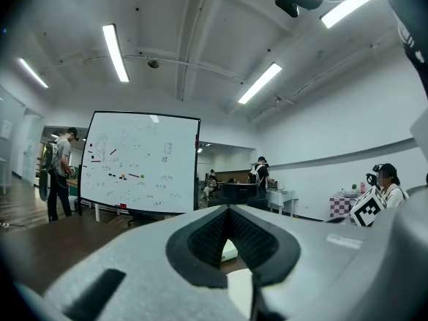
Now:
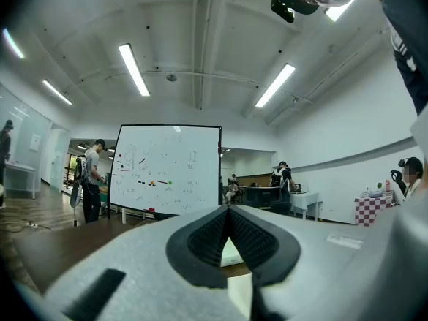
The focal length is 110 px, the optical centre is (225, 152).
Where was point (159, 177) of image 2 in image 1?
[130, 170]
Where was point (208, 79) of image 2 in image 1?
[193, 69]
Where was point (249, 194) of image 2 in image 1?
[226, 190]
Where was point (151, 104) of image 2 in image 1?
[130, 92]
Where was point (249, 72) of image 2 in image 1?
[235, 67]
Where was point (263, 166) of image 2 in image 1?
[242, 162]
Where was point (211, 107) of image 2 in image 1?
[193, 99]
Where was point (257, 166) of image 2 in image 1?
[236, 162]
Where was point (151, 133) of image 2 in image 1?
[125, 121]
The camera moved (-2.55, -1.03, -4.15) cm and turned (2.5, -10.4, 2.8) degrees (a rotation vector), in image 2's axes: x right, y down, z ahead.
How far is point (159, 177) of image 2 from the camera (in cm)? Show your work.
Same point in image 1: (130, 170)
Lens distortion: too large to triangulate
Depth by eye ≈ 93.4 cm
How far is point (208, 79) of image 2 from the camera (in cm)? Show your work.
Same point in image 1: (193, 69)
Lens distortion: too large to triangulate
Depth by eye ≈ 231.1 cm
